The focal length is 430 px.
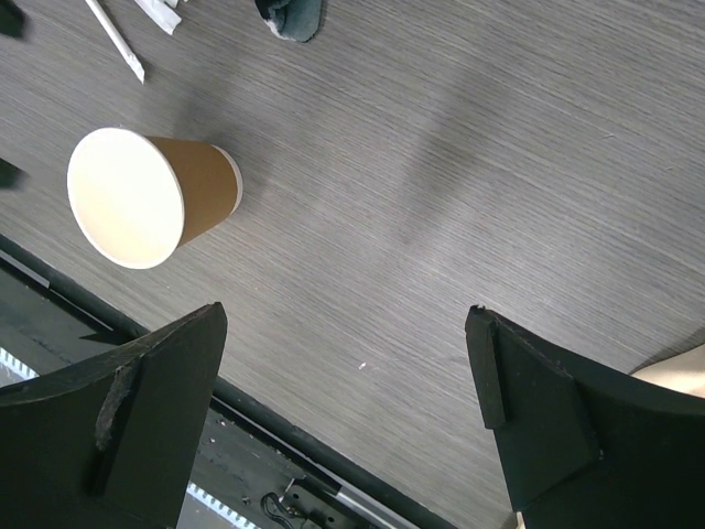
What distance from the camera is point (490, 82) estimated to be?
0.268 metres

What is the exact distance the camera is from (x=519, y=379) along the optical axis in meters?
0.106

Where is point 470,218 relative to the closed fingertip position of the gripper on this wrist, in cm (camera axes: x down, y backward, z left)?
(-4.9, -14.8, -8.3)

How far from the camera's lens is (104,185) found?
0.267m

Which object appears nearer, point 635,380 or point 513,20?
point 635,380

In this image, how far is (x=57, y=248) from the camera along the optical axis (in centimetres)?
42.5

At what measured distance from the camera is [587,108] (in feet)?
0.842

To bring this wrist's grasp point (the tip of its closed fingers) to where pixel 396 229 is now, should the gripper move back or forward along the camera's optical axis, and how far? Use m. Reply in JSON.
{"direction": "forward", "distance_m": 0.166}

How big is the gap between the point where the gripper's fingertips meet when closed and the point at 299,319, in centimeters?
22.2

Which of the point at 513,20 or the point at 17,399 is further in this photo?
the point at 513,20

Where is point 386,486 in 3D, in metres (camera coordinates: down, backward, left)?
(0.207, -0.400, -0.030)

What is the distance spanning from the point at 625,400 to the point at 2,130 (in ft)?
1.707

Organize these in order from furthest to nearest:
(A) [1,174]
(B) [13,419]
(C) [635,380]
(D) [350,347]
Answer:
(D) [350,347] > (A) [1,174] > (C) [635,380] > (B) [13,419]

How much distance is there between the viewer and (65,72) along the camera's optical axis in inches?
14.17

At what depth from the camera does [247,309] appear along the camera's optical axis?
377mm

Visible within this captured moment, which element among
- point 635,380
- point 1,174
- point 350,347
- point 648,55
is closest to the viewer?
point 635,380

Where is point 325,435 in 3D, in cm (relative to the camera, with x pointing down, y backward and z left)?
(15.7, -39.4, 2.6)

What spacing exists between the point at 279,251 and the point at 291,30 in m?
0.160

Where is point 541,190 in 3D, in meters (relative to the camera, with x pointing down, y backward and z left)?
(-0.048, -0.278, -0.121)

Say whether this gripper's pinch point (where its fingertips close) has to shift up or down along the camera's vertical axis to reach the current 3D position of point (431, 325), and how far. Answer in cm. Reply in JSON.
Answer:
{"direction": "down", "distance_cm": 2.9}

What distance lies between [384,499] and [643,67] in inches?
15.66

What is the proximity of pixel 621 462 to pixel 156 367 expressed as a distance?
0.093 m

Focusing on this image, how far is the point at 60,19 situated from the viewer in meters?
0.346

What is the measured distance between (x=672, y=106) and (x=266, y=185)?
269 millimetres

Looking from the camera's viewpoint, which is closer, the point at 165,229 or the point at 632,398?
the point at 632,398

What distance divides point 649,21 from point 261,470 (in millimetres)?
468

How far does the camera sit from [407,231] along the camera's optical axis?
0.314 metres
